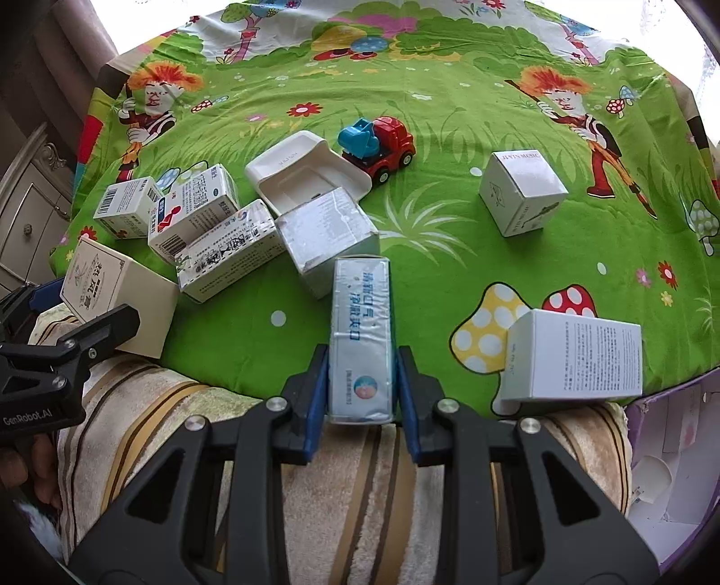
Depth of the striped blanket seen at (360,486) from the viewer in cm? Leave out the unit.
7.9
distance from camera to the white cube box seen at (522,198) in cm? Leave out the unit.
13.2
Who's farther from the camera here, pixel (380,273) or the red-and-blue toy truck seen at (380,146)?
red-and-blue toy truck seen at (380,146)
Which is nearest the camera out of pixel (318,469) and the green cartoon cloth seen at (450,122)?
pixel (318,469)
Between the white text-printed box seen at (574,358) and the open white tray seen at (306,176), how much farther out is the latter in cm? Leave out the unit.
9.8
